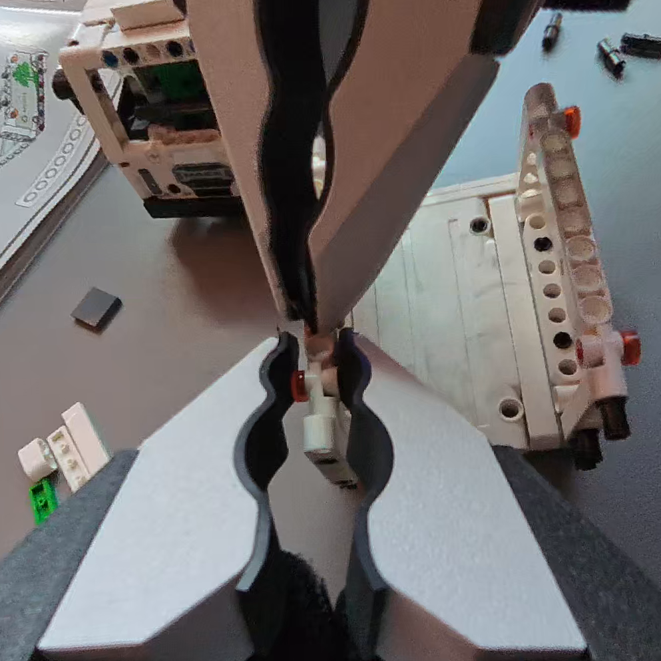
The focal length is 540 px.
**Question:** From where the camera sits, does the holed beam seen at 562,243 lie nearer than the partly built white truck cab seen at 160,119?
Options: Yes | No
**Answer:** Yes

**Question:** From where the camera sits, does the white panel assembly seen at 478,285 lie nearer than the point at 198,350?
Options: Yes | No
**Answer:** Yes

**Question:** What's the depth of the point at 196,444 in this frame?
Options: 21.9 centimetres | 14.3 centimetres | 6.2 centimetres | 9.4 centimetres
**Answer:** 9.4 centimetres

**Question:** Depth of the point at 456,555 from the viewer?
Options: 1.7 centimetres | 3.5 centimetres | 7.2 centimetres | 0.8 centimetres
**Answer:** 7.2 centimetres

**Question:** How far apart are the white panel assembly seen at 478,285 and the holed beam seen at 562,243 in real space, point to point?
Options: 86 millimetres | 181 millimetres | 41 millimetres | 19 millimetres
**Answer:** 41 millimetres

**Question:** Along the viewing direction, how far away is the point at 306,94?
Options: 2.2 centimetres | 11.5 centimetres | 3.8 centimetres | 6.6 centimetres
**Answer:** 11.5 centimetres

